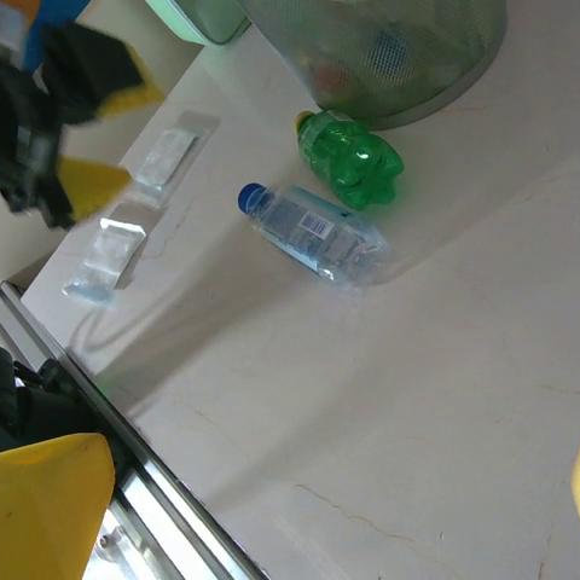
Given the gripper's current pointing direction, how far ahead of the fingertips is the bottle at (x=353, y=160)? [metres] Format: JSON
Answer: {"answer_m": 0.319}
